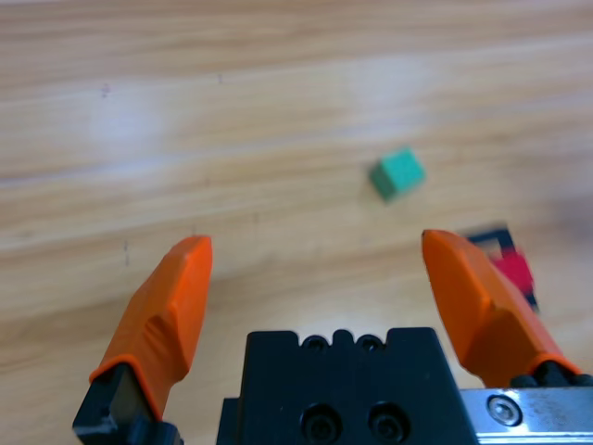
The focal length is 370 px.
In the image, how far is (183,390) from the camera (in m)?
0.339

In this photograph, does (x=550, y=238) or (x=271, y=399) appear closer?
(x=271, y=399)

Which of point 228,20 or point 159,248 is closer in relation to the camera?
point 159,248

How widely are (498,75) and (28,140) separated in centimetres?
59.5

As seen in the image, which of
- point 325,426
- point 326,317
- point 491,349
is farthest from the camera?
point 326,317

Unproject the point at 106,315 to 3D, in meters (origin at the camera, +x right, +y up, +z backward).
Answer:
(-0.184, -0.088, -0.351)

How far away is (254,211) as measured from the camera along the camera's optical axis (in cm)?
40.1

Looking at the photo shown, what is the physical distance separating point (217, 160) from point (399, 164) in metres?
0.202

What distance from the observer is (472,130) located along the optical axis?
46.8 cm

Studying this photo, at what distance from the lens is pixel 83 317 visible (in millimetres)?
348

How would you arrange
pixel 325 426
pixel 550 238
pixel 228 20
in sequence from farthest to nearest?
1. pixel 228 20
2. pixel 550 238
3. pixel 325 426

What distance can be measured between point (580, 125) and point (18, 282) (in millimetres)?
700

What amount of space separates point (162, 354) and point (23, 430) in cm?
33.4

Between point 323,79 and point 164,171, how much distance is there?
0.230 meters

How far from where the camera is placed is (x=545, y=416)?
67mm

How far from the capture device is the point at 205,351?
35.2cm

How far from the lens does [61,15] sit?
1.472 ft

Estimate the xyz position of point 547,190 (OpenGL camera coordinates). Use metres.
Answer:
(0.317, 0.044, -0.454)

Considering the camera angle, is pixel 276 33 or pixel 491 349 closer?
pixel 491 349

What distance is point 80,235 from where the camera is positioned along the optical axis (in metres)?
0.371

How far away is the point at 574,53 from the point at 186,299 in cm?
67.3

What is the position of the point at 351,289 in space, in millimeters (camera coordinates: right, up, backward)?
(59, -68, -387)

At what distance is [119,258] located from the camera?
1.210 feet
